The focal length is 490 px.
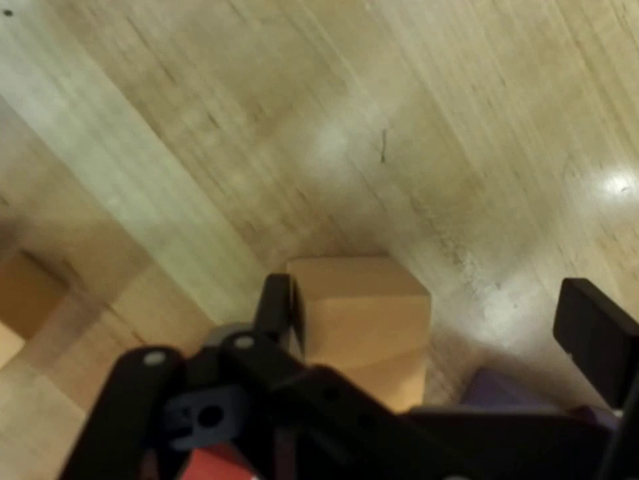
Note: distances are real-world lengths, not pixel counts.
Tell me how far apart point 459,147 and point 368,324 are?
0.238ft

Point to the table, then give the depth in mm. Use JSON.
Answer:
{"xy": [308, 146], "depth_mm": 158}

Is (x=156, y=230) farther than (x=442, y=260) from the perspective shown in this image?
No

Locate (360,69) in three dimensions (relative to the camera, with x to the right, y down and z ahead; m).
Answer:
(0.013, -0.054, 0.155)

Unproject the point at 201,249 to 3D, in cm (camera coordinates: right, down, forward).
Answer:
(-3.8, 0.3, 16.1)

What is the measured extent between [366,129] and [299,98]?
24 millimetres

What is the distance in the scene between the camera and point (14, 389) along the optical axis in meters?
0.162

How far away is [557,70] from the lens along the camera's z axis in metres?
0.167

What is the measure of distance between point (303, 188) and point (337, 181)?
0.038 feet

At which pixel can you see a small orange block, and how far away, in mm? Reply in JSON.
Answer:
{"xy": [366, 333], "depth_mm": 137}

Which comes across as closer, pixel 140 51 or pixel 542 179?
pixel 140 51

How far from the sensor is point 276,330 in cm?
12.3

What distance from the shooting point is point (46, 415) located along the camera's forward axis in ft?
0.547

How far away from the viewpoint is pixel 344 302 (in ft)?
0.440

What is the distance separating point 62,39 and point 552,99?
15.7 centimetres

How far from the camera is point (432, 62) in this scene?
15.8 cm

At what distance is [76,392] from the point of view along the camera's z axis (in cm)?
16.6

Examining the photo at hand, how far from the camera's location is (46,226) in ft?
0.495
